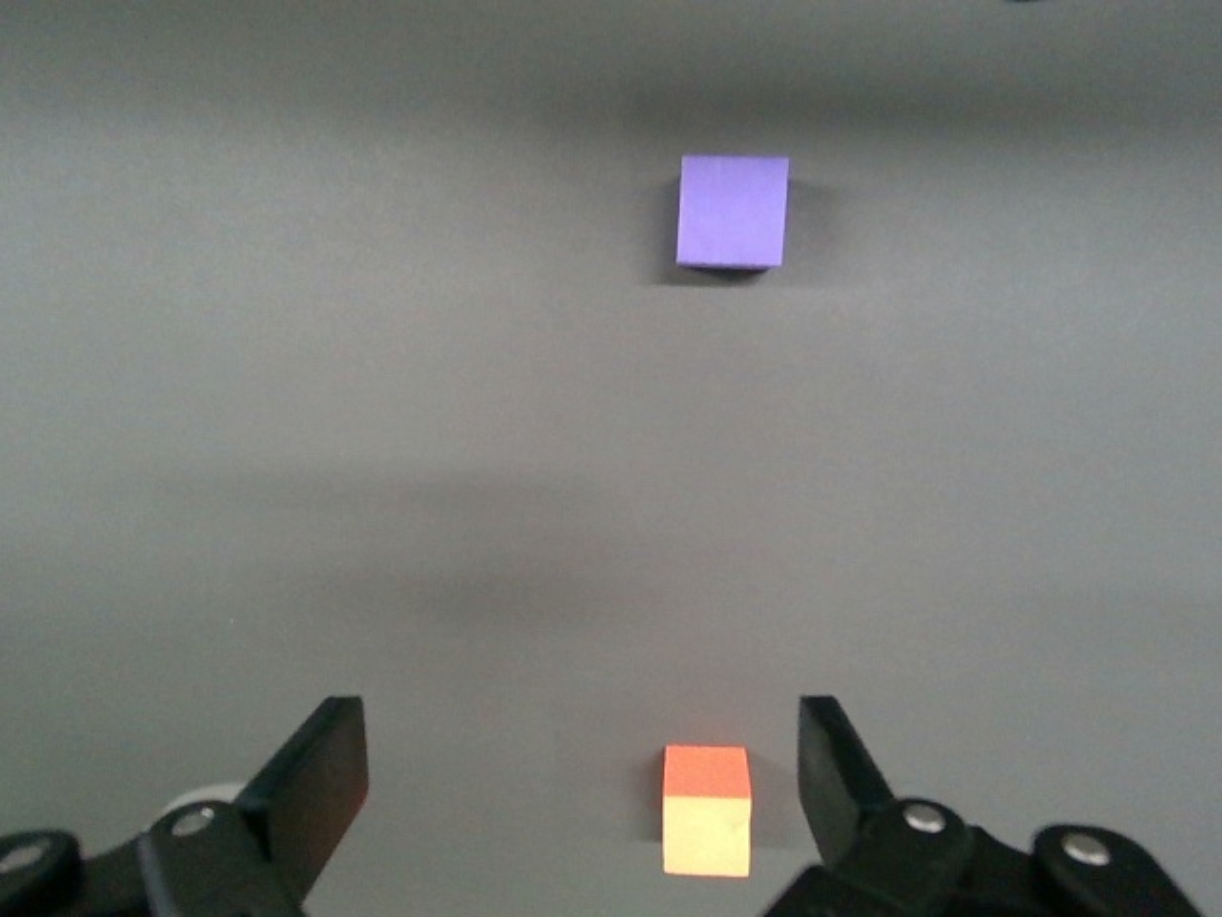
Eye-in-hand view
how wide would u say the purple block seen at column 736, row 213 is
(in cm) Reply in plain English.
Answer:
The purple block seen at column 736, row 213 is roughly 6.1 centimetres across.
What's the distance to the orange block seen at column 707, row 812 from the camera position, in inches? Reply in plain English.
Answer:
Along the camera's viewing axis, the orange block seen at column 707, row 812 is 19.9 inches out.
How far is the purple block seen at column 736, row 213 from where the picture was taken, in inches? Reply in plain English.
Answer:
The distance from the camera to the purple block seen at column 736, row 213 is 16.7 inches.
